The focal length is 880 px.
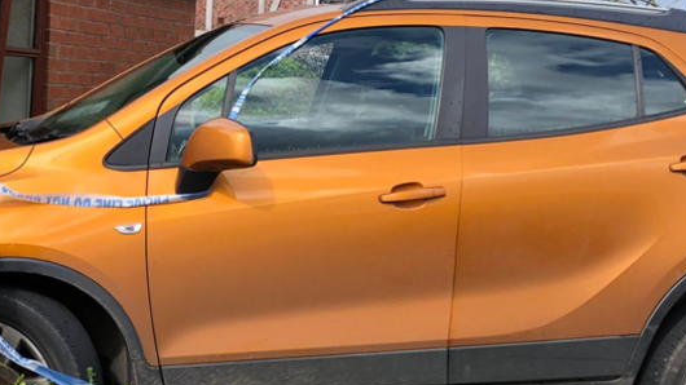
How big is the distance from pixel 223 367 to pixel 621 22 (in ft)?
7.06

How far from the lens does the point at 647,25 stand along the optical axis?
3.82 metres

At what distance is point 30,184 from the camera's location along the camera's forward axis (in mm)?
3049

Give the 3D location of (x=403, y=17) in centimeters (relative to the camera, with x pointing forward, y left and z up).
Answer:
(359, -24, 71)

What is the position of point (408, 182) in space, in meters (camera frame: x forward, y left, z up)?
(3.38, -0.24, 0.04)

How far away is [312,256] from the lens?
3.27m

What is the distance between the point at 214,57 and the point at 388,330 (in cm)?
124

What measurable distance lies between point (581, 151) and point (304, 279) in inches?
47.0

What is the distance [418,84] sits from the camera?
3554 millimetres

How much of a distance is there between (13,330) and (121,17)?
419 cm

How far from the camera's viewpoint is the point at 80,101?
3801 millimetres

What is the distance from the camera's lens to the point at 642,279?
3.58m

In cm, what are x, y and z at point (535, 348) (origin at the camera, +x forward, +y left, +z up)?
(356, -73, -59)

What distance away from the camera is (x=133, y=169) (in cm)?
316

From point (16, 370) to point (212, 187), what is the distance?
953mm

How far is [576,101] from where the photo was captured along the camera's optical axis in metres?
3.66

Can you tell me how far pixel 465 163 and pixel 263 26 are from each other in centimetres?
98

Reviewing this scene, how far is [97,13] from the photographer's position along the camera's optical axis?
21.2 ft
